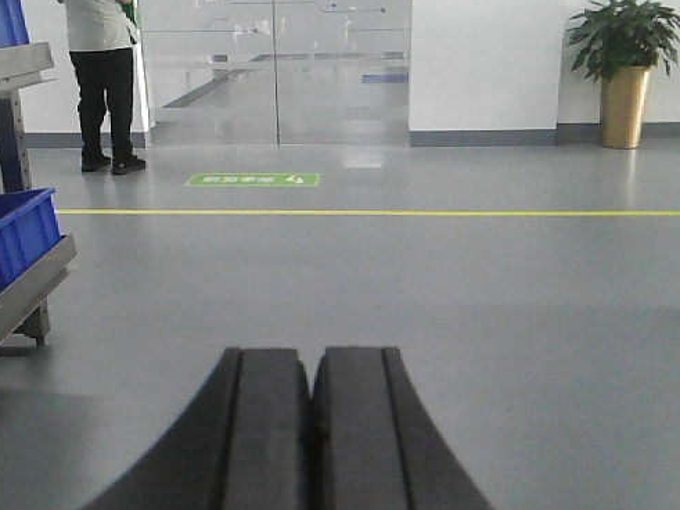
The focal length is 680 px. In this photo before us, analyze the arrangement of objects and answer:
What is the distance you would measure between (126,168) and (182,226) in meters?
1.103

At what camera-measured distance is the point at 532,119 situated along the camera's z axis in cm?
438.4

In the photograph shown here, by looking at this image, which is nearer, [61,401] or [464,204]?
[61,401]

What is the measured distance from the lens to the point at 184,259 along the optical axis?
8.731ft

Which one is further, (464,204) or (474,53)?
(474,53)

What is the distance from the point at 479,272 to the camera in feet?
8.321

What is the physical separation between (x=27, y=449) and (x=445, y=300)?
132.4cm

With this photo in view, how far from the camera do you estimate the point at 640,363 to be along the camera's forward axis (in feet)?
6.390

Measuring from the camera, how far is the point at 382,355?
0.391 feet

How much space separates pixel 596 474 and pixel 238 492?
5.278 feet

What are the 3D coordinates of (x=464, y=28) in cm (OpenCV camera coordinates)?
(77.6, -141.0, 421.0)

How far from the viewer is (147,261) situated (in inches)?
104.27

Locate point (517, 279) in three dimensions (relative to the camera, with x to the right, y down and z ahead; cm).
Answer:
(62.1, 8.2, 246.6)

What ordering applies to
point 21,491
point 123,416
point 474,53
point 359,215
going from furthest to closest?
point 474,53 > point 359,215 > point 123,416 > point 21,491

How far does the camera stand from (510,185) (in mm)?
3574

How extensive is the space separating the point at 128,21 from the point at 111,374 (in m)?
2.488

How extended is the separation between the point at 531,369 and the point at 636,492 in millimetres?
474

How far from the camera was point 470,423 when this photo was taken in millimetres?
1695

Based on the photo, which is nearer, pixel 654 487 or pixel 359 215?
pixel 654 487

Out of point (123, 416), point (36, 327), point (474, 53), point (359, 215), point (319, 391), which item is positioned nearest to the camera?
point (319, 391)

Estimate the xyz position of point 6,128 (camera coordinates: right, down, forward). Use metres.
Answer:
(-0.911, -0.345, 1.806)

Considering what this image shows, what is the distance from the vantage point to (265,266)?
2595 mm

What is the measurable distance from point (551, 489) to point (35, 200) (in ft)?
4.609
